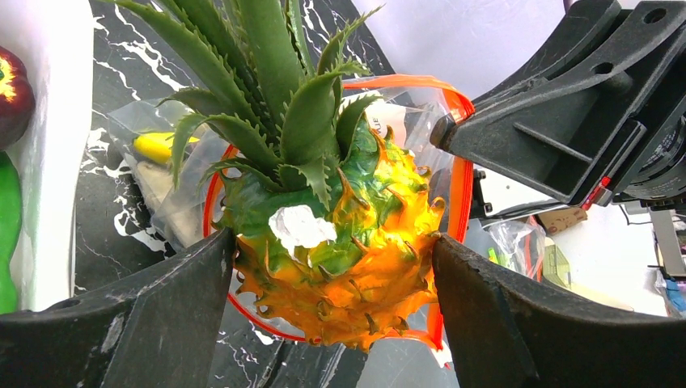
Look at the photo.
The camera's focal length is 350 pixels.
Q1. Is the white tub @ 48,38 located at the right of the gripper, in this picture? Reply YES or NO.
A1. NO

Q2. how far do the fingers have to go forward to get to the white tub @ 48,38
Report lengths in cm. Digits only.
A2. 8.7

